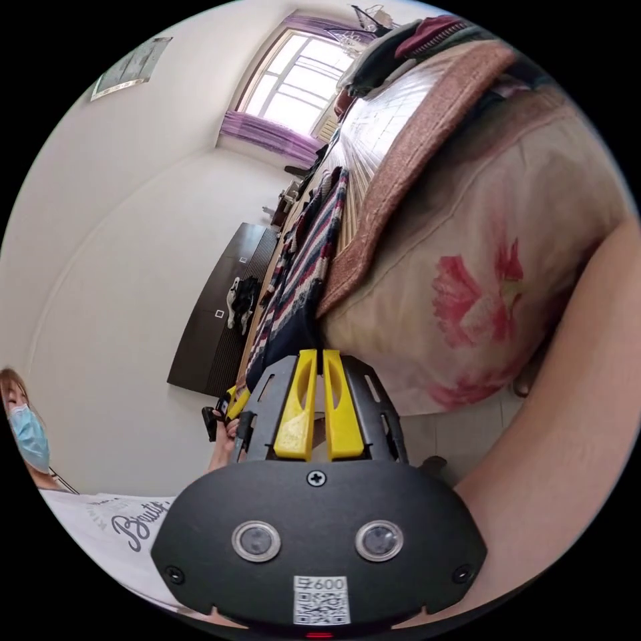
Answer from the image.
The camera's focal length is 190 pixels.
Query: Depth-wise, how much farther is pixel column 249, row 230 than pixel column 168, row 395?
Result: ~1.11 meters
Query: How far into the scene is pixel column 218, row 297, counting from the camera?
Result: ~1.96 meters
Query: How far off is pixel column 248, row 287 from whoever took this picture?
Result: ~1.55 meters
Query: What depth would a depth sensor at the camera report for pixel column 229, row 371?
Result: ~1.73 meters
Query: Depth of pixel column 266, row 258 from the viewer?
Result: ~2.39 meters
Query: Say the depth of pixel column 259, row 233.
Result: ~2.57 meters
